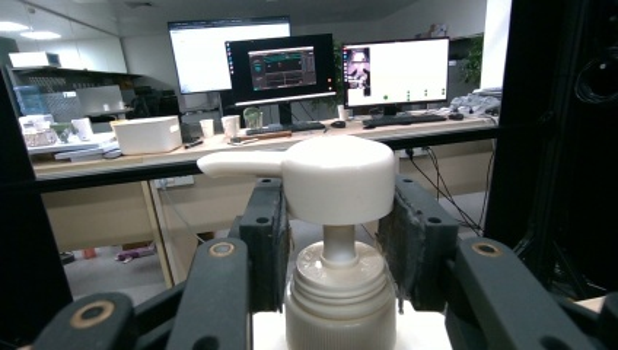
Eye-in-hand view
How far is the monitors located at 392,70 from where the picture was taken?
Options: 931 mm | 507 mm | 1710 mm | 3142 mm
1710 mm
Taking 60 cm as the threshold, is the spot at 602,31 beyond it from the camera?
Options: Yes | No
Yes
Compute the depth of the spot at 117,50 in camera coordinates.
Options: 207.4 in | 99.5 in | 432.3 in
207.4 in
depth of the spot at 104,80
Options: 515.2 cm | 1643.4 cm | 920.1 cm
515.2 cm
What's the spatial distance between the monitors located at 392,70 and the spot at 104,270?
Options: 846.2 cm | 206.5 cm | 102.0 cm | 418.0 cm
206.5 cm
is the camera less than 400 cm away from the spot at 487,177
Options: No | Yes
Yes
